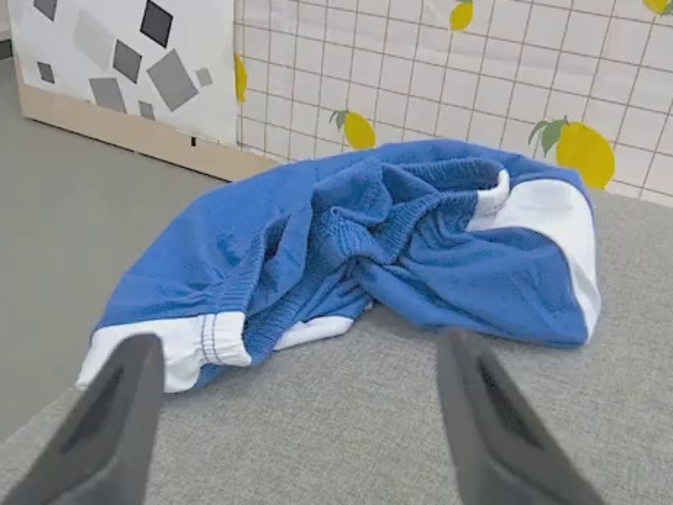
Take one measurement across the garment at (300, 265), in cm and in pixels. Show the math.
True span: about 21.7 cm
Edge pixels: (117, 287), (592, 232)
Span in the image = sqrt((592 - 117)^2 + (287 - 232)^2) = 478 px
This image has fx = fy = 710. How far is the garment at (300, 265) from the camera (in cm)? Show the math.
Distance = focal length * true span / span in the image = 710 * 21.7 / 478 = 32.2 cm
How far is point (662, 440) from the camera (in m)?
0.276
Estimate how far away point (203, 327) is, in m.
0.295
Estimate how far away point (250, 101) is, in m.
1.192
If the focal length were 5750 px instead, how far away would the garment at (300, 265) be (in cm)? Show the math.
Distance = focal length * true span / span in the image = 5750 * 21.7 / 478 = 261.0 cm
